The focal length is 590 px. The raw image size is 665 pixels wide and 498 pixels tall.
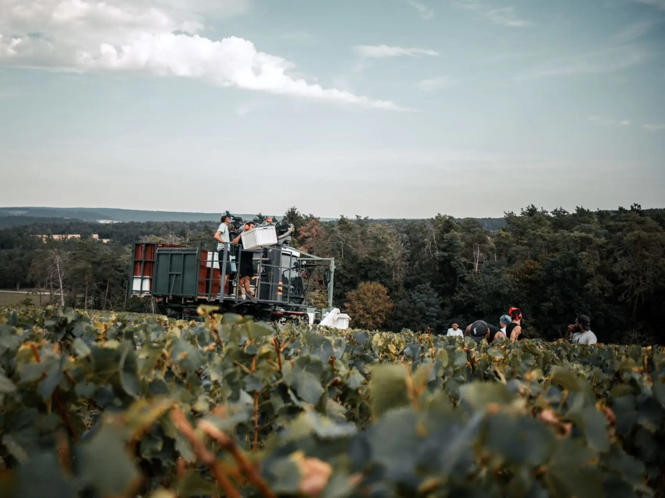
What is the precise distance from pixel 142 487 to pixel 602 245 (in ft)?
245

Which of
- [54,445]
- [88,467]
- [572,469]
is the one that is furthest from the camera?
[54,445]

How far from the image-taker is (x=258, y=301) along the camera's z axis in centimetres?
1772

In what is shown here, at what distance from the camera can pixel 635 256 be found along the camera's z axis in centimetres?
6425

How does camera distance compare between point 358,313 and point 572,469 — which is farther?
point 358,313

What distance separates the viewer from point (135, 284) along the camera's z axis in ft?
63.2

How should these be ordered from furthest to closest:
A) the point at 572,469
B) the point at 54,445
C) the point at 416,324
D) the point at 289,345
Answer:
the point at 416,324 → the point at 289,345 → the point at 54,445 → the point at 572,469

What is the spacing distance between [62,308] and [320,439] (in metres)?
4.24

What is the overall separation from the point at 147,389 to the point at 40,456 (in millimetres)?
1143

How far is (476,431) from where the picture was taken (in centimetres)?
86

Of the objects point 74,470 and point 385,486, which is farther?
point 74,470

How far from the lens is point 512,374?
3018mm

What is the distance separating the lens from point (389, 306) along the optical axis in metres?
77.2

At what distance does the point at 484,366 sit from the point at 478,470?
8.29ft

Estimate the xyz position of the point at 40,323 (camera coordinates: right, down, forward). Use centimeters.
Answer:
(-254, 65, 512)

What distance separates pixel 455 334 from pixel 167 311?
999 cm

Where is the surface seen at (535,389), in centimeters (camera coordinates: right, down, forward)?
(83, 57, 240)

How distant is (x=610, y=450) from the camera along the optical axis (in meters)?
1.51

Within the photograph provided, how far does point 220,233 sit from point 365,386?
14544 mm

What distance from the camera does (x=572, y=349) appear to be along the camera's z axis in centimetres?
677

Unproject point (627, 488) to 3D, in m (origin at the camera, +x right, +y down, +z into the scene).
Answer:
(0.59, 0.48, 1.18)

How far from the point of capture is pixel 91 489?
3.83 feet

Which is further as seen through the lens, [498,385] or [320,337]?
[320,337]
